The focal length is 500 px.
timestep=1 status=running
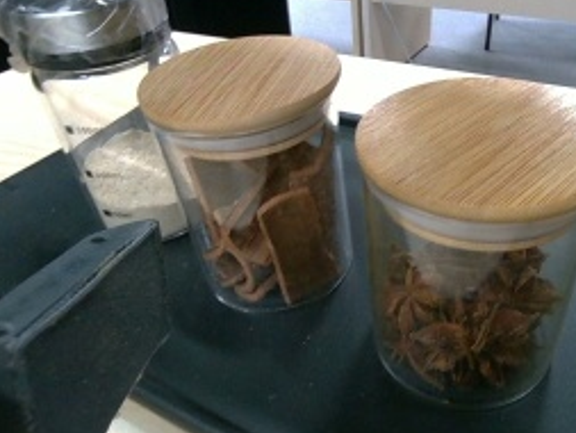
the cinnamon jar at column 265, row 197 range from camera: 16.6 cm
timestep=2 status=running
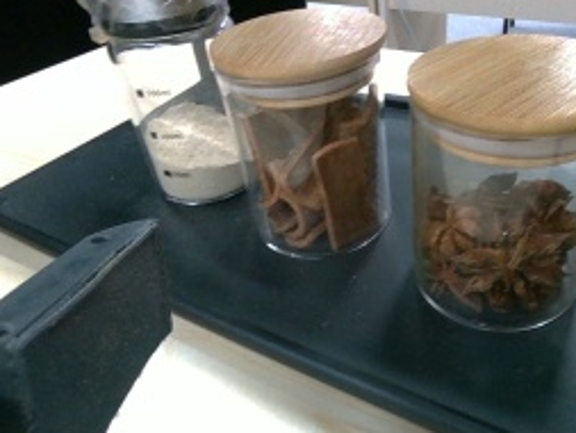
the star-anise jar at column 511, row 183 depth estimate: 13.5 cm
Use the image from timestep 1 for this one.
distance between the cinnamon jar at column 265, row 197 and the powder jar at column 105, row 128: 7.8 cm
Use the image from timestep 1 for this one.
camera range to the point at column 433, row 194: 10.6 cm
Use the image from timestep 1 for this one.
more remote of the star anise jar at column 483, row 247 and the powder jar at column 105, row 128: the powder jar
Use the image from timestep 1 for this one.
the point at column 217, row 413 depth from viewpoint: 16.8 cm
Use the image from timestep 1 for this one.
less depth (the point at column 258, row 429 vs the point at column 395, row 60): the point at column 258, row 429
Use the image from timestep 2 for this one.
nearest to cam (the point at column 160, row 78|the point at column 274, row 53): the point at column 274, row 53
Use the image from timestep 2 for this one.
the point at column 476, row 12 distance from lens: 147.0 cm
